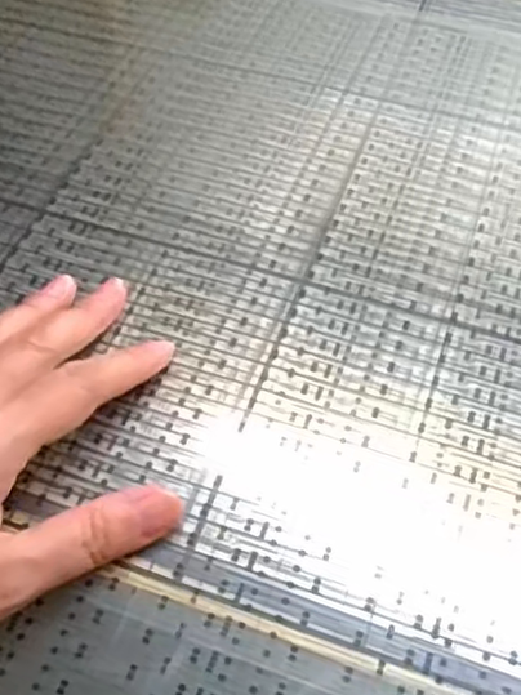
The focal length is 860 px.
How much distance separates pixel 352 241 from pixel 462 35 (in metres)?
0.183

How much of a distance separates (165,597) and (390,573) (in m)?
0.071

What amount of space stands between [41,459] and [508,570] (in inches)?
6.30

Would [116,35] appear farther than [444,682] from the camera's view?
Yes

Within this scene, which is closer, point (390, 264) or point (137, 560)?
point (137, 560)

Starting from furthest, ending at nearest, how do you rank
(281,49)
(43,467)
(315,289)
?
(281,49), (315,289), (43,467)

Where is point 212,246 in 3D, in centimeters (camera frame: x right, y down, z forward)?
(-2.1, -4.3, 36.6)

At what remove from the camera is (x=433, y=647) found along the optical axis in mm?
264

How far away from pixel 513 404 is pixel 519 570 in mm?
65

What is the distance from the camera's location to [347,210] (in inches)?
15.05

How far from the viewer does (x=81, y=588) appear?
275 mm

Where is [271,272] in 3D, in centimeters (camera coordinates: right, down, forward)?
(0.5, -3.1, 35.6)

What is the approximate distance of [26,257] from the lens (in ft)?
1.184

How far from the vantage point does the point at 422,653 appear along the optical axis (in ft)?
0.861

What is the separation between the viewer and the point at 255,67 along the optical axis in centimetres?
45.2

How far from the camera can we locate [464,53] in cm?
46.5

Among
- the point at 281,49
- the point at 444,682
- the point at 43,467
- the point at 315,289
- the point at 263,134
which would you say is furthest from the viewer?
the point at 281,49

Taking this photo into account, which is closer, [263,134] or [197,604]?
[197,604]

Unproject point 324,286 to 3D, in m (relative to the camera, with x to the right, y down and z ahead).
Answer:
(0.026, -0.025, 0.352)

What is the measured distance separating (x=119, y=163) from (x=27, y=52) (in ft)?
0.378

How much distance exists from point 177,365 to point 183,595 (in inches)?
3.45

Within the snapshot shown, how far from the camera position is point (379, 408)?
1.036 ft

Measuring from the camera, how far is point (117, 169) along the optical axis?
396 mm
